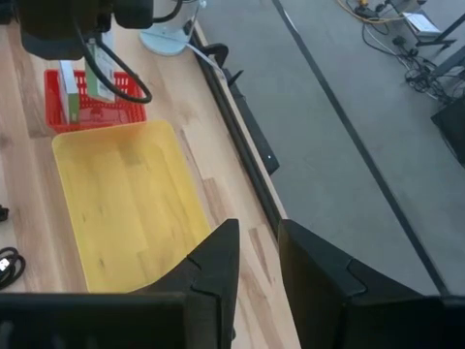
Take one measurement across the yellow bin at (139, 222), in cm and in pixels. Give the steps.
Physical span ≈ 20.4 cm
Edges: (71, 218), (194, 187)
Span in pixels = √((194 - 71)² + (218 - 187)²) = 127 px
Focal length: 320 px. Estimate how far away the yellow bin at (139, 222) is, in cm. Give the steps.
Distance from the camera = focal length × physical span / span in pixels = 320 × 20.4 / 127 = 51.4 cm
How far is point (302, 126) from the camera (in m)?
1.973
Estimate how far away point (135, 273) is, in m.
0.484
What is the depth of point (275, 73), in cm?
210.8
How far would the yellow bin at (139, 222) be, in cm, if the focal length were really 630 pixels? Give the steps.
Distance from the camera = focal length × physical span / span in pixels = 630 × 20.4 / 127 = 101.2 cm
